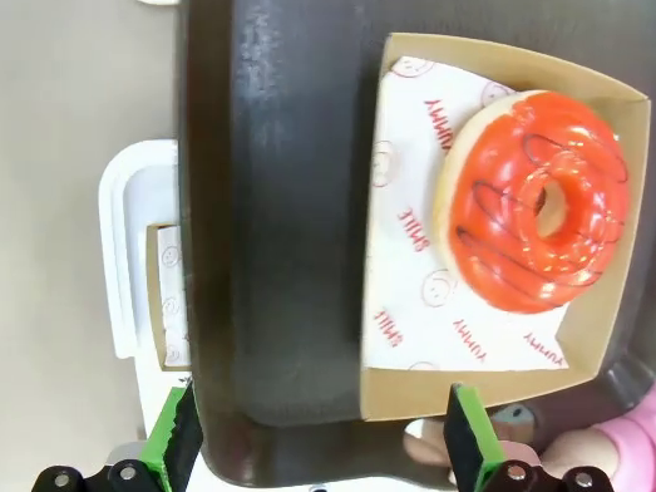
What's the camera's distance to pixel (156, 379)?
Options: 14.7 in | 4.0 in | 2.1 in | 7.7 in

14.7 in

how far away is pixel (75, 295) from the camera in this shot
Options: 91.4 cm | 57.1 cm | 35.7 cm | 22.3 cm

35.7 cm

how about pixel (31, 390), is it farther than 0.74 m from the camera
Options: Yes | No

No

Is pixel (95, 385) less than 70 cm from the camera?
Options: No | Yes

Yes

